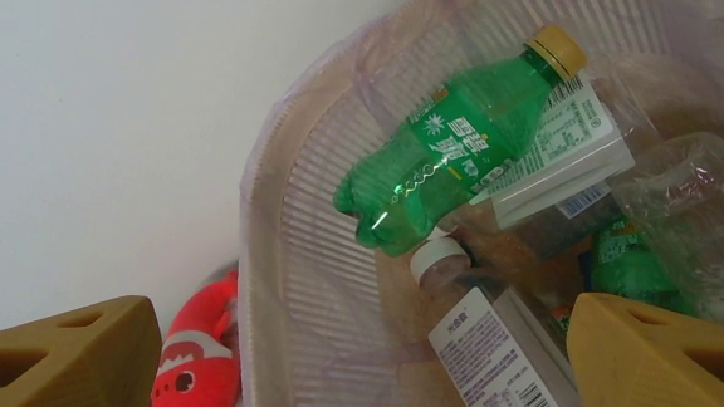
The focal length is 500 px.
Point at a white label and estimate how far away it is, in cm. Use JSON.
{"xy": [512, 405], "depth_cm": 26.7}
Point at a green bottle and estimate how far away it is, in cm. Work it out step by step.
Location: (475, 127)
Edges: (355, 232), (573, 40)
Size in pixels = sqrt((573 - 355)^2 + (232 - 40)^2) = 290 px
Real size: about 16.0 cm
Depth = focal length * real size / size in pixels = 500 * 16.0 / 290 = 27.6 cm
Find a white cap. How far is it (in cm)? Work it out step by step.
Location: (439, 248)
Edges: (410, 269), (457, 242)
Size in pixels = sqrt((457 - 410)^2 + (269 - 242)^2) = 54 px
Real size: about 3.8 cm
Depth = focal length * real size / size in pixels = 500 * 3.8 / 54 = 35.2 cm
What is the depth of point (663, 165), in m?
0.258
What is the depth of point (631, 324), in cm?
7.6
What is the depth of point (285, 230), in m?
0.279
